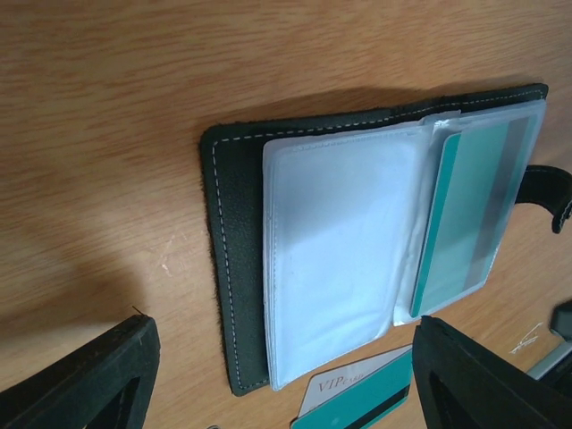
Question: From the camera's view, to reach the black card holder located at <231, 147>, which way must the white vip card located at <328, 383> travel horizontally?
Answer: left

Question: If a person carried the black card holder located at <231, 147> to the white vip card located at <328, 383>, would they be moving it farther from the camera or closer to the camera?
Answer: farther

Question: Up or down in the image: which way must the black card holder located at <231, 147> move to reach the white vip card located at <328, 383>?
Answer: down

